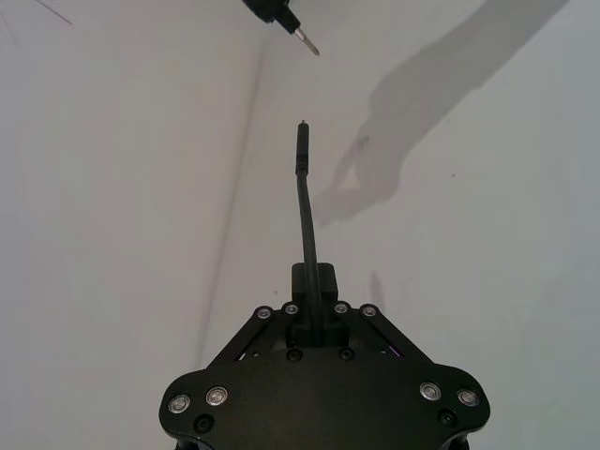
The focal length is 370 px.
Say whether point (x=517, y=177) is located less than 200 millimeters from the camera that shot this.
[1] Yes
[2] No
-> [2] No
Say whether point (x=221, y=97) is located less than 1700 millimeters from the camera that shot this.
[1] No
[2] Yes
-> [2] Yes
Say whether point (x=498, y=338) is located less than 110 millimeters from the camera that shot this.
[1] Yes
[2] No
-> [2] No
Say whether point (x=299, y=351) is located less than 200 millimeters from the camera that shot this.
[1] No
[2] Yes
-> [2] Yes
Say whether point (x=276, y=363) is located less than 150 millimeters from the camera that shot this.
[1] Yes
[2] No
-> [1] Yes
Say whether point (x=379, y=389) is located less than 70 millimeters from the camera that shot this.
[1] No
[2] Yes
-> [1] No
